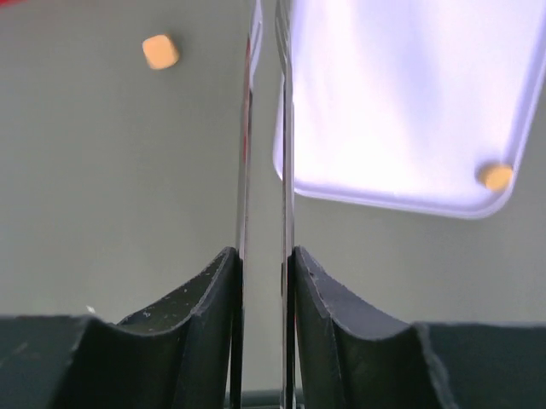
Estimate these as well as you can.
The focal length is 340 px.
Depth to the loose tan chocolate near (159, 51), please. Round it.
Relative to the camera, the loose tan chocolate near (159, 51) sits at a depth of 30 centimeters.
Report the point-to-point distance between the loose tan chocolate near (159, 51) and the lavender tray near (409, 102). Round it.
From the loose tan chocolate near (159, 51) to the lavender tray near (409, 102) it is 23 centimeters.
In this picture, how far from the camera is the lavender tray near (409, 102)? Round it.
The lavender tray near (409, 102) is at a depth of 31 centimeters.
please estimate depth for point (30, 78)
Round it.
From the viewpoint of this photo, point (30, 78) is 33 centimeters away.
